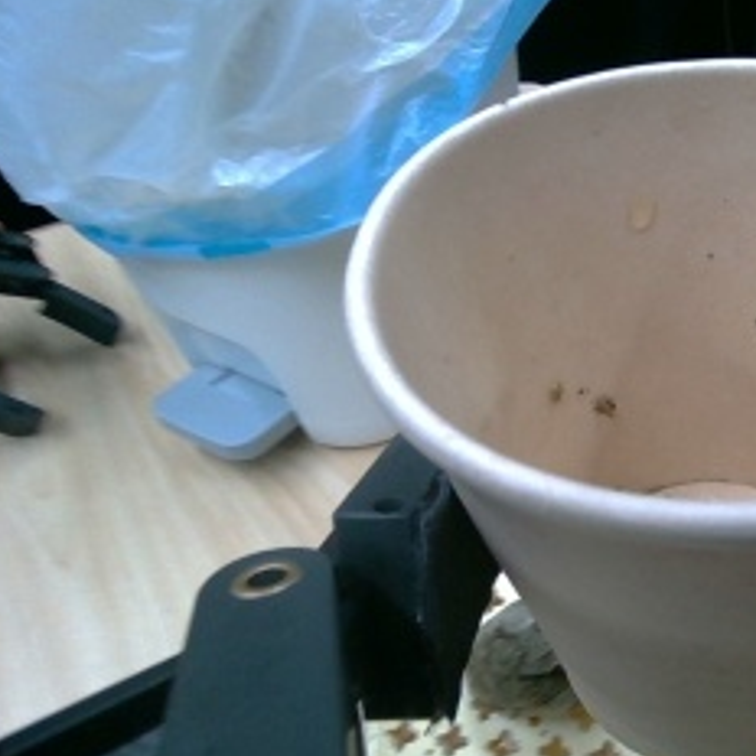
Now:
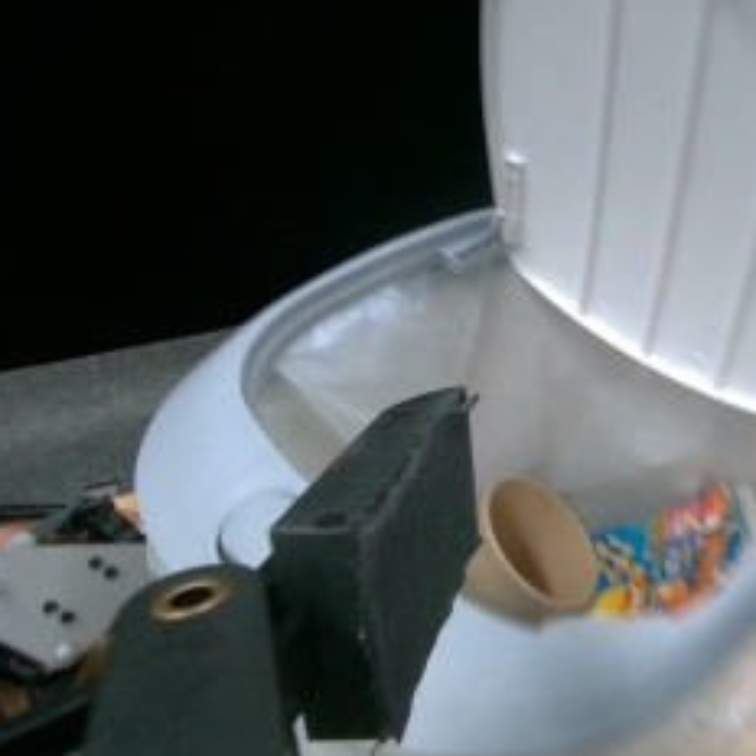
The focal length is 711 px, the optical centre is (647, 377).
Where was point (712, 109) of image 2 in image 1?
out of view
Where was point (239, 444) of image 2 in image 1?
out of view
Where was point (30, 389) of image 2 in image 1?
out of view
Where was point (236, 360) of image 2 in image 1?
out of view
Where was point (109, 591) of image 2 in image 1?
out of view
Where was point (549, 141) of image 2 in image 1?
out of view
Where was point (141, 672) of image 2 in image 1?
on the gripper
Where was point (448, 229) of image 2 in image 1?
out of view
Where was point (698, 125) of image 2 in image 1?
out of view
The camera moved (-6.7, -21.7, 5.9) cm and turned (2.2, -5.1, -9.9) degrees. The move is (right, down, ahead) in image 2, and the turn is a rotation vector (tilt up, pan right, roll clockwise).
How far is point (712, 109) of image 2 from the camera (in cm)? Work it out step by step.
Match in image 1: out of view, so can't triangulate
Depth ≈ 21.3 cm
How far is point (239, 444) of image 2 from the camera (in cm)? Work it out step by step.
Match in image 1: out of view, so can't triangulate
Depth ≈ 18.9 cm
